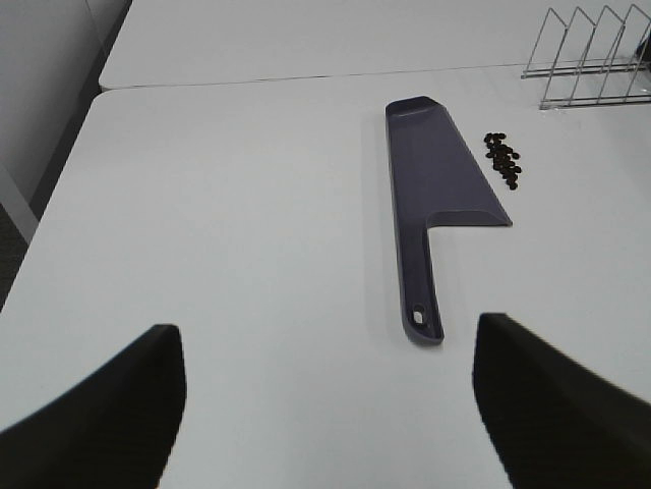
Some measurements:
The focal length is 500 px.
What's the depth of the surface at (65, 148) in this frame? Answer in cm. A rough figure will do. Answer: Maybe 67 centimeters.
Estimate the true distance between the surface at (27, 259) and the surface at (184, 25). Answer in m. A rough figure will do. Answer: I get 0.44 meters.
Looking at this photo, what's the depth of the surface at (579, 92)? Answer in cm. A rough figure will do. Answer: I'd say 61 centimeters.
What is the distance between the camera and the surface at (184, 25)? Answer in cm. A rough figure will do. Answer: Depth: 75 centimeters.
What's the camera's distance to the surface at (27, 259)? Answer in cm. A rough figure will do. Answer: Estimated at 46 centimeters.
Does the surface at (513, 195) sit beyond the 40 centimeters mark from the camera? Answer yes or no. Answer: yes
